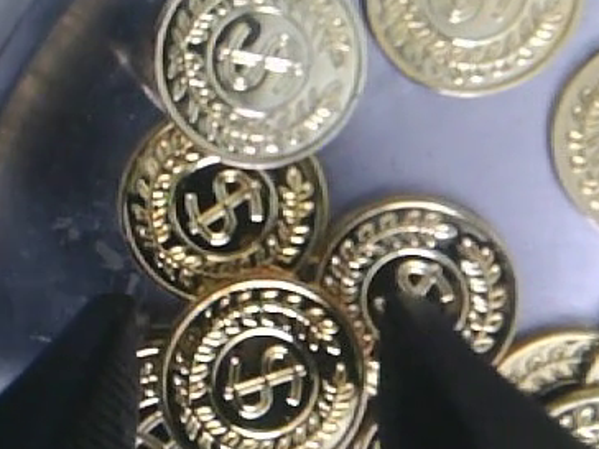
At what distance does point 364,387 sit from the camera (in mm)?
139

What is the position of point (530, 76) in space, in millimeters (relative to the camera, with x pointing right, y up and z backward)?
(37, 24, -131)

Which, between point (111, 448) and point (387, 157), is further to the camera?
point (387, 157)

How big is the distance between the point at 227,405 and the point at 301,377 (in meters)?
0.01

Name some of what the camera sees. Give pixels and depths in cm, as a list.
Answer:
- gold coin (259, 385): 13.7 cm
- plate (41, 142): 12.6 cm

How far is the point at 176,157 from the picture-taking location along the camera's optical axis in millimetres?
131

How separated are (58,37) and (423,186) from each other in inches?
2.50

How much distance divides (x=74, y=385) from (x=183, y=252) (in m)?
0.05

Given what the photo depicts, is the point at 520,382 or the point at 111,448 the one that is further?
the point at 520,382

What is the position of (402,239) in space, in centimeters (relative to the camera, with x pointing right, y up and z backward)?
(1.7, -0.2, -13.7)

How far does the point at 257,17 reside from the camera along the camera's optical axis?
4.93 inches

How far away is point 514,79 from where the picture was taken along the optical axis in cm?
13.2

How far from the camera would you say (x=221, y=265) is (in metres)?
0.14

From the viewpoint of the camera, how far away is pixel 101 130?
128 millimetres

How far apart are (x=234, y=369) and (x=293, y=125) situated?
0.134 ft

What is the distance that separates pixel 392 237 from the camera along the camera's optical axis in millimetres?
137

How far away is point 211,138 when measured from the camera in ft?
0.43
